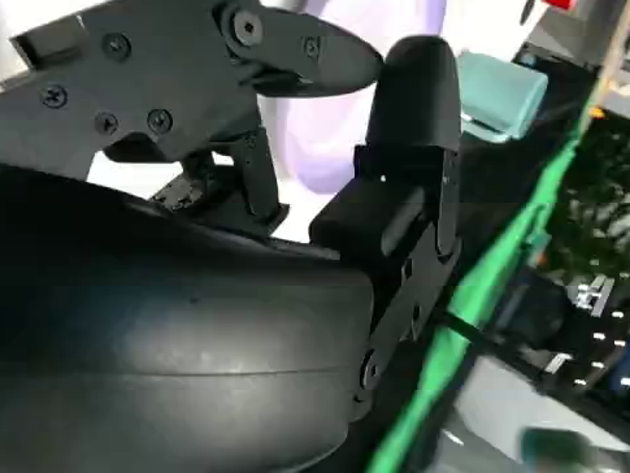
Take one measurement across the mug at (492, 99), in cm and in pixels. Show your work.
Actual span ≈ 9.0 cm
Endpoints: (481, 139), (504, 62)
Span in pixels = sqrt((504 - 481)^2 + (139 - 62)^2) = 80 px
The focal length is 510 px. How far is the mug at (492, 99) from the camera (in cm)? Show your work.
Depth = focal length * actual span / span in pixels = 510 * 9.0 / 80 = 57.4 cm
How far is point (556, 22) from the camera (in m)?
2.254
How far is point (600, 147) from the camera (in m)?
3.718
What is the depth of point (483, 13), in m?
0.584
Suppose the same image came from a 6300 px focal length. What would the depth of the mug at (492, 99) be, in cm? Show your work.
Depth = focal length * actual span / span in pixels = 6300 * 9.0 / 80 = 708.8 cm
